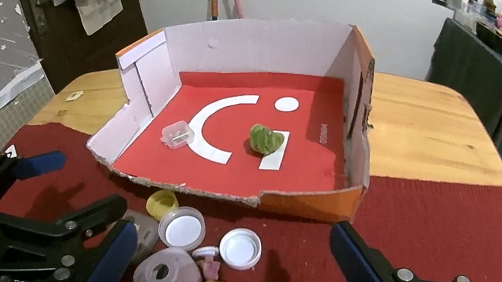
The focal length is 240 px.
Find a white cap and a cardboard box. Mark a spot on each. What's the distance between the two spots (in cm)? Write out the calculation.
White cap: at (241, 246), depth ≈ 18.2 cm
Cardboard box: at (302, 80), depth ≈ 31.8 cm
Difference across the image ≈ 19.8 cm
Depth difference = 31.8 − 18.2 = 13.6 cm
Total distance = √(difference across the image² + depth difference²) = √(19.8² + 13.6²) = 24.0 cm
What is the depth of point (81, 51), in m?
1.05
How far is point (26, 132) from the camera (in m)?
0.42
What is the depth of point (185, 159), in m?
0.27
